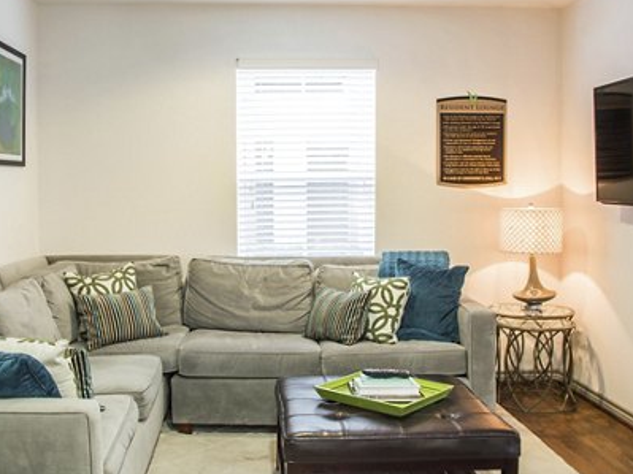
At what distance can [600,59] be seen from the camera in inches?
175

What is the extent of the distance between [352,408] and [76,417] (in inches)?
45.1

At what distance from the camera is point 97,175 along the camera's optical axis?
15.4 ft

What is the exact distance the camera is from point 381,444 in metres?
2.61

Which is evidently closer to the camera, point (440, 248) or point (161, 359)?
point (161, 359)

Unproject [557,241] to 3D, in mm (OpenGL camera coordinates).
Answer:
(1448, -27, -4568)

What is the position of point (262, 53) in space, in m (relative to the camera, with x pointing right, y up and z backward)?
(-0.35, 1.19, -4.73)

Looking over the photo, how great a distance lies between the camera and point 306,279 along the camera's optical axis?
4394 mm

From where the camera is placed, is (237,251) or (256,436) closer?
(256,436)

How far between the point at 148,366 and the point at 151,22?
7.76 feet

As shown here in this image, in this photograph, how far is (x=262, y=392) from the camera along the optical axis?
3.81 m

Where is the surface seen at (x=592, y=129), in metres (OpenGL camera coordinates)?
(1.65, 0.65, -4.55)

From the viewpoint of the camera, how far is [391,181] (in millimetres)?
4876

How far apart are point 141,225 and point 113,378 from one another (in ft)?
5.61

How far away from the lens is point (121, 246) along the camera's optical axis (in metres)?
4.71

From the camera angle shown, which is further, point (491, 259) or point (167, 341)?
point (491, 259)

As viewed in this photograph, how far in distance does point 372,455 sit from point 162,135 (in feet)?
9.17

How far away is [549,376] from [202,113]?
9.05ft

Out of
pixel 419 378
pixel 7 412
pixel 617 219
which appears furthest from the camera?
pixel 617 219

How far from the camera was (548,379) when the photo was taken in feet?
15.9

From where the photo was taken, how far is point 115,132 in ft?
15.3

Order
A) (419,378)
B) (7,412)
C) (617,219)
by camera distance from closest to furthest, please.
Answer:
(7,412) < (419,378) < (617,219)

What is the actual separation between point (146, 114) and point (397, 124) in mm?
1639
